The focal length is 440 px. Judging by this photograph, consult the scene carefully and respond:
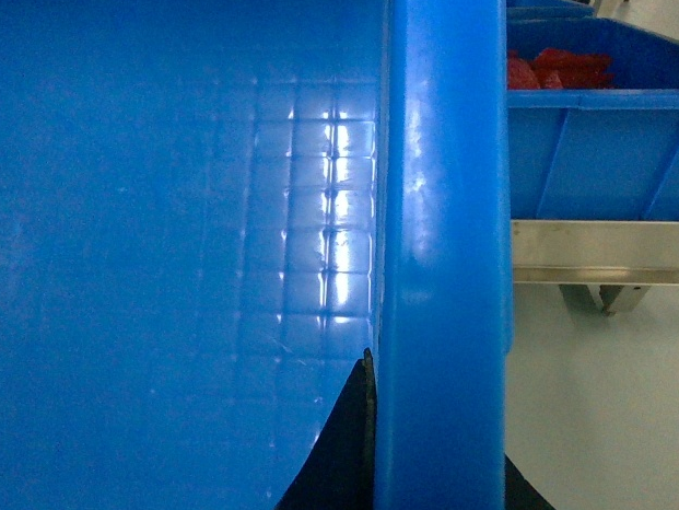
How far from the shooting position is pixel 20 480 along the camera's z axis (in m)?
0.202

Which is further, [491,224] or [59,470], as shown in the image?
[59,470]

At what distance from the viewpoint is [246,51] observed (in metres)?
0.250

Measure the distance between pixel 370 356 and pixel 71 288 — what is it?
0.195 m

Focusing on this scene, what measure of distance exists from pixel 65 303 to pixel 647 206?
0.613 m

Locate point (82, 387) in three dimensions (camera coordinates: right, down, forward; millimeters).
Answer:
(-125, 65, 213)

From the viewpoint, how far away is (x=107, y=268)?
228 mm

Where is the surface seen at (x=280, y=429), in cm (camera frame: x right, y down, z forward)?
(-2.7, 8.1, 20.0)

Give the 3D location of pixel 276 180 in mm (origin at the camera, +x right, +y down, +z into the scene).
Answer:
(-34, -40, 234)

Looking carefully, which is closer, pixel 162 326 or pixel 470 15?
pixel 470 15

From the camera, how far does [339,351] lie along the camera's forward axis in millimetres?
208

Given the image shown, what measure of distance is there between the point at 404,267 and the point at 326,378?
0.503 ft

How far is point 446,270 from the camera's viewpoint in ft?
0.204

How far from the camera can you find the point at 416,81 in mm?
68

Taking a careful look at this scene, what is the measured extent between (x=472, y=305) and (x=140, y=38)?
0.269 metres

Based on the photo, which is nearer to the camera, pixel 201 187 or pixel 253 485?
pixel 253 485

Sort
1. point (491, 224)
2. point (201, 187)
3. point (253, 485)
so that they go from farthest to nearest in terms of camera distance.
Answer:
point (201, 187) → point (253, 485) → point (491, 224)

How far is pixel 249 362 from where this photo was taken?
0.211 m

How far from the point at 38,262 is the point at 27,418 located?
0.257 feet

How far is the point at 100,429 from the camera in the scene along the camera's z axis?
0.207m

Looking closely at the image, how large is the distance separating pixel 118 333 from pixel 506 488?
20.8cm

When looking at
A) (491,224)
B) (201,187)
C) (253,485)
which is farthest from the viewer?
(201,187)

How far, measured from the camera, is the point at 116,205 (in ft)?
0.774
